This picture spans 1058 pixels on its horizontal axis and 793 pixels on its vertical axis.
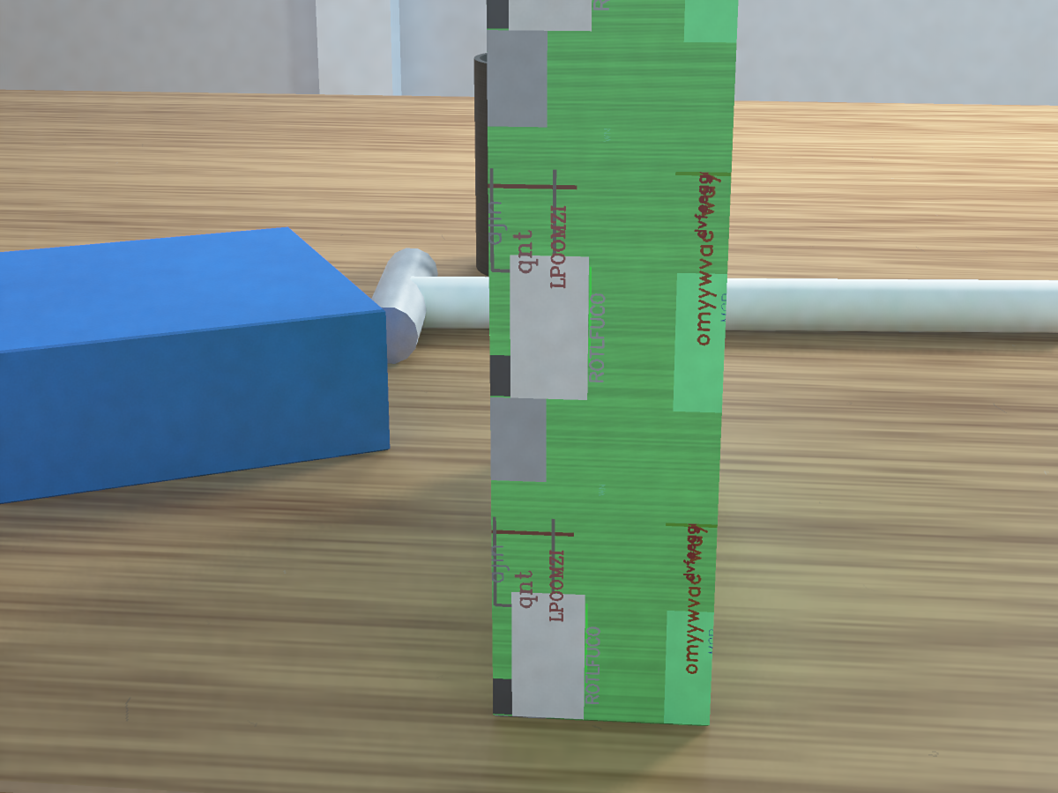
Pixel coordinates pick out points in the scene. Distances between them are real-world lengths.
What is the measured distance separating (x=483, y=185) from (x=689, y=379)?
1.578ft

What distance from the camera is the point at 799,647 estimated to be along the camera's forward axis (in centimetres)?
47.9

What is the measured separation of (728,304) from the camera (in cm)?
76.7

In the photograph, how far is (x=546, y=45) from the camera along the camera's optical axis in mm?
381

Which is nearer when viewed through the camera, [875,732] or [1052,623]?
[875,732]

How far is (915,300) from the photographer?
0.77 metres

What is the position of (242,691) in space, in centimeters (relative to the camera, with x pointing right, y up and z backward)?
(-8.0, -8.2, -45.5)

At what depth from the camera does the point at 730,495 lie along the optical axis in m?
0.59

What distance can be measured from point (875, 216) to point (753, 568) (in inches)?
21.13

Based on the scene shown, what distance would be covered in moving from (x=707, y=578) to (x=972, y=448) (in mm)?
248

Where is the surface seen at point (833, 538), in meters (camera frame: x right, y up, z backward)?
(0.103, -0.048, -0.553)

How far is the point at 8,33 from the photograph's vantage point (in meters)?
3.45

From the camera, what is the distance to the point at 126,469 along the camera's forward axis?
23.42 inches

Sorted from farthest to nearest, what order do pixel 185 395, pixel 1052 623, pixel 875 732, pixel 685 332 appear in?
pixel 185 395, pixel 1052 623, pixel 875 732, pixel 685 332

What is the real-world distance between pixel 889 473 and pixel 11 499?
32.1 cm

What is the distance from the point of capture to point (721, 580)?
1.714ft

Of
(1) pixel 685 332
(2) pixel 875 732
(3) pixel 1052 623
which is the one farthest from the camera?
(3) pixel 1052 623

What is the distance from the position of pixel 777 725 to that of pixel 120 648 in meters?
0.19

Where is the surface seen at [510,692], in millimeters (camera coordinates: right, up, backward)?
(-5, -79, -438)

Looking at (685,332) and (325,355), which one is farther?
(325,355)

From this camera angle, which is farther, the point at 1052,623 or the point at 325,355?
the point at 325,355

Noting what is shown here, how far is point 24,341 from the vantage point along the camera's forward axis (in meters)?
0.58

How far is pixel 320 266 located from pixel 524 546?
0.28 m
